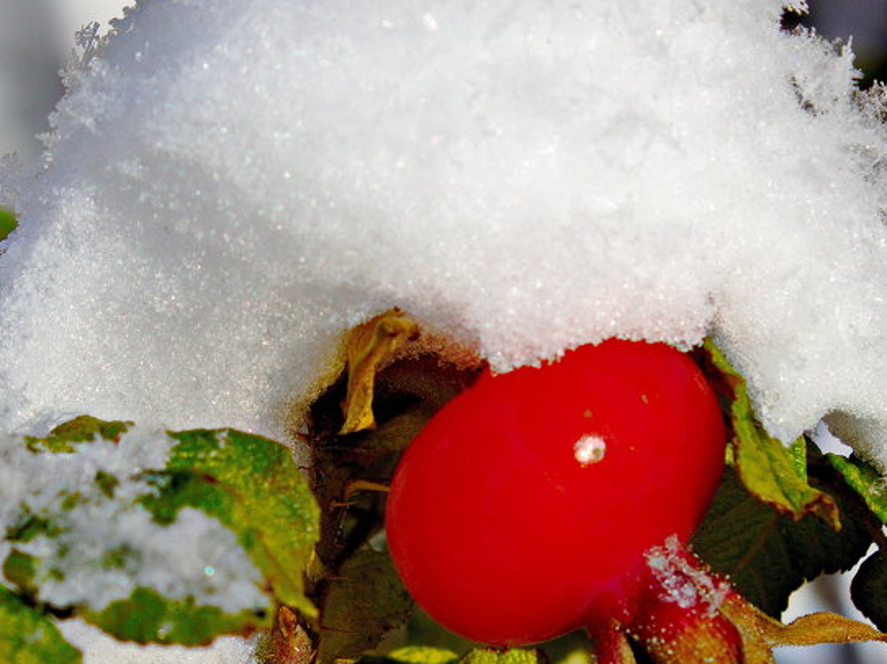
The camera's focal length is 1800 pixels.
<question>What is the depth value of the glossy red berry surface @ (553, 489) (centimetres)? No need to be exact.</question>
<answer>12</answer>
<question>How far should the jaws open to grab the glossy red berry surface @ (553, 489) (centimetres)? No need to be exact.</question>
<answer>2</answer>
